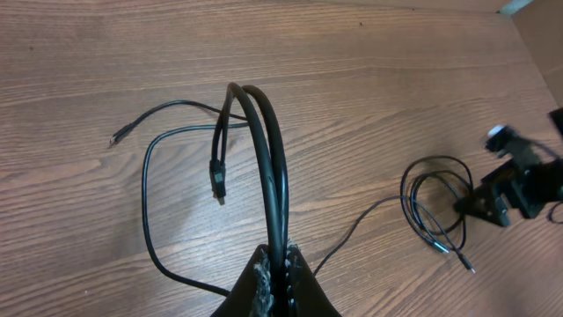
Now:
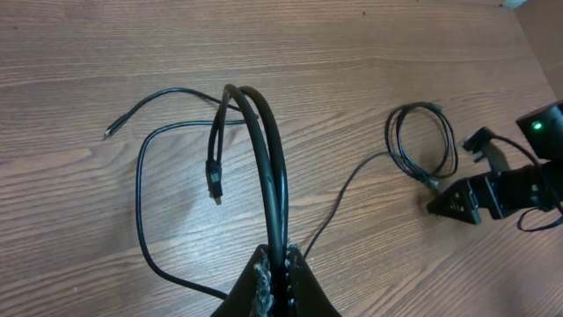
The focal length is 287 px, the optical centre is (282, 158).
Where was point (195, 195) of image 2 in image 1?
[198, 203]
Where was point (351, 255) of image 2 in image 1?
[350, 260]
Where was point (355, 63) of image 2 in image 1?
[353, 73]
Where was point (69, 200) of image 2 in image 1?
[80, 208]
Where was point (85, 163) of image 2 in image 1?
[95, 173]
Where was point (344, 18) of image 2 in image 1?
[341, 29]
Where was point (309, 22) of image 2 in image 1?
[307, 34]
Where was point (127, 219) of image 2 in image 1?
[133, 226]
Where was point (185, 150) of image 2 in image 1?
[188, 159]
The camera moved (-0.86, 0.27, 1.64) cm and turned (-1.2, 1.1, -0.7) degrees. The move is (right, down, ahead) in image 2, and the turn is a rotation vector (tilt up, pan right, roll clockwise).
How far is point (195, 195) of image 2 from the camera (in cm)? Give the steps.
In image 1: (198, 203)
Lens distortion: small
With the camera's turn undone = (198, 203) rotated by (1.2, -1.1, 0.7) degrees = (192, 196)
Shift in x = 192 - 195 = -3 px, too small to triangulate
Depth by eye ≈ 35.8 cm
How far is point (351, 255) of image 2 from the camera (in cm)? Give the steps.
In image 1: (350, 260)
Lens distortion: small
With the camera's turn undone = (350, 260) rotated by (1.2, -1.1, 0.7) degrees = (343, 254)
Shift in x = 343 - 351 = -8 px, too small to triangulate
Depth by eye ≈ 41.9 cm
